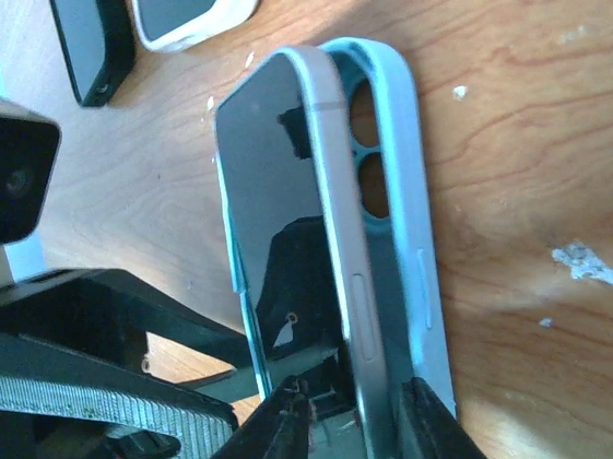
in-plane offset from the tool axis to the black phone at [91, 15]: 12.3 cm left, 7.8 cm up
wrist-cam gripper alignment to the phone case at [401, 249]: 0.9 cm right, 3.1 cm up
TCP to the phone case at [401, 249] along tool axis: 1.0 cm
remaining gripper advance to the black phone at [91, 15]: 15.2 cm
